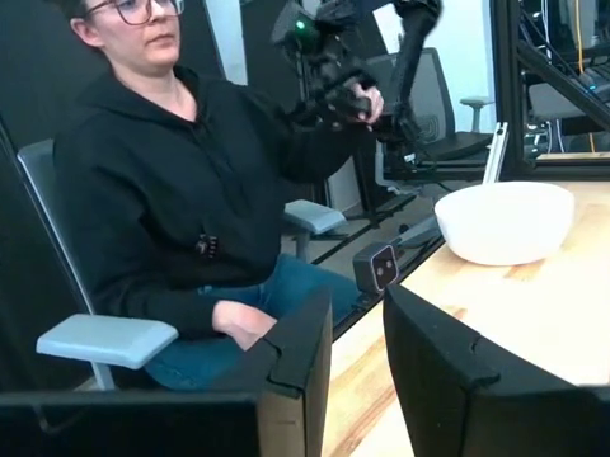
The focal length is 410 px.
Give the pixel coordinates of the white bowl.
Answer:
(503,218)

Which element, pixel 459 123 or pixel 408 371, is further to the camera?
pixel 459 123

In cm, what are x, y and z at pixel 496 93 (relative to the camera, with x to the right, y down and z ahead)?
(34.4, -24.3, 72.5)

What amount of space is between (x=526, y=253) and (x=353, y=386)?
0.830ft

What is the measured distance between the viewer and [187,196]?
0.665 meters

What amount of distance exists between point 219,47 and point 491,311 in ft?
7.102

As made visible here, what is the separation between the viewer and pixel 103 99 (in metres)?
0.635

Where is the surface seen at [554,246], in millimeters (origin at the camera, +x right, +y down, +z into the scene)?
(285, 21, 456)

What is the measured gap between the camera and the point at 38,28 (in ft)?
4.469

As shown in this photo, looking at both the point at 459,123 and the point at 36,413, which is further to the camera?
the point at 459,123

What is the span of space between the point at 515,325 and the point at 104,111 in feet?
2.036

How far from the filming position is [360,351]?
15.44 inches

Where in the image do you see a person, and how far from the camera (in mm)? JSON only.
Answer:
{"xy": [189, 191], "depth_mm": 667}

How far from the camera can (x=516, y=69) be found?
69.4 cm

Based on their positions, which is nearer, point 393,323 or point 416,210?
point 393,323

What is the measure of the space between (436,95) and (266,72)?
1042mm

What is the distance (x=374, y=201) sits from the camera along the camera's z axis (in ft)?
9.905

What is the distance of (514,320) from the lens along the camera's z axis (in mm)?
381

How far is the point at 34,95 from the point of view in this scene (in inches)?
53.91
